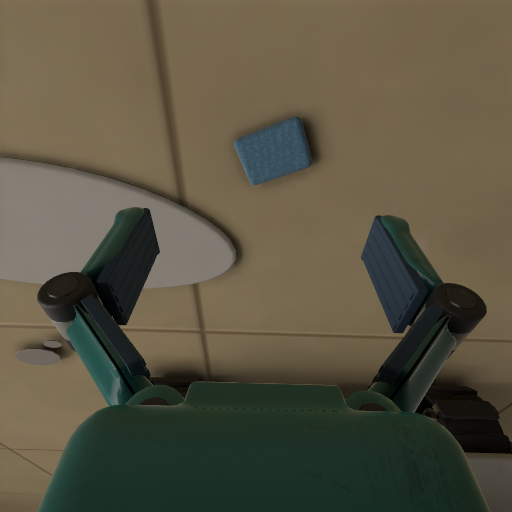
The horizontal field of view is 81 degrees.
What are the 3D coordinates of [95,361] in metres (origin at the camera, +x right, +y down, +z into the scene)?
(-0.044, 0.029, 0.081)

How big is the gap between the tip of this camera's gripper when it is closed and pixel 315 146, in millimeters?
114

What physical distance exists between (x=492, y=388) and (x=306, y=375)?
29.4 cm

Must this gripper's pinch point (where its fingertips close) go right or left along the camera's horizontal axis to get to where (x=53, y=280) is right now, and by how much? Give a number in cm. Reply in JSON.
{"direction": "left", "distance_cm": 6.6}

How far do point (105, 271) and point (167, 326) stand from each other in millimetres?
288

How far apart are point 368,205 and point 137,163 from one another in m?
0.189

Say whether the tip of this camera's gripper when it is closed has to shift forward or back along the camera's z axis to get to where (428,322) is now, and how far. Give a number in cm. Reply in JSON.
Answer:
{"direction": "back", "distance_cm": 5.0}

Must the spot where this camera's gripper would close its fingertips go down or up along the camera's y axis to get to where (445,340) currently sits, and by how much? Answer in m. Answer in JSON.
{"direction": "down", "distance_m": 0.036}

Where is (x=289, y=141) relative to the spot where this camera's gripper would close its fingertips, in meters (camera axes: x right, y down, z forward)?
(0.021, -0.069, 0.070)

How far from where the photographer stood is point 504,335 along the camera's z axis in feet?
1.209

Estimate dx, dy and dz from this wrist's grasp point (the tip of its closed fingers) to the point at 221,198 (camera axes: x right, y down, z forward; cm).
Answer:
(-3.1, -3.7, 11.1)

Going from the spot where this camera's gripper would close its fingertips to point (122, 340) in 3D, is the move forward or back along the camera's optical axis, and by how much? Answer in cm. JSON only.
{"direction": "back", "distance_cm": 5.7}

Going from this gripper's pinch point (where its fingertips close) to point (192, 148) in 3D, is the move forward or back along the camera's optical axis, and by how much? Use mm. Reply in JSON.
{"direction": "forward", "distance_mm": 84}

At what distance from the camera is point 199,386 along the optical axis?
0.200ft

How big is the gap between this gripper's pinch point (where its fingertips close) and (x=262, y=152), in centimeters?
9.8

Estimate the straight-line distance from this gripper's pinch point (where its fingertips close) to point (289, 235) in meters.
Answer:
0.138

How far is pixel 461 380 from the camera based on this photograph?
0.446 m

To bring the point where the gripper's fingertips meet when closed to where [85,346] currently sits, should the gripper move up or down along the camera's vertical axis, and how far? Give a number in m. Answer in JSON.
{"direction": "down", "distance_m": 0.036}

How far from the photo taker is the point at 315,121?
0.675 feet

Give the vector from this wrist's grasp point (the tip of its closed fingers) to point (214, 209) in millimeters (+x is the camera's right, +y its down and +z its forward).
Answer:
(-38, -29, 118)
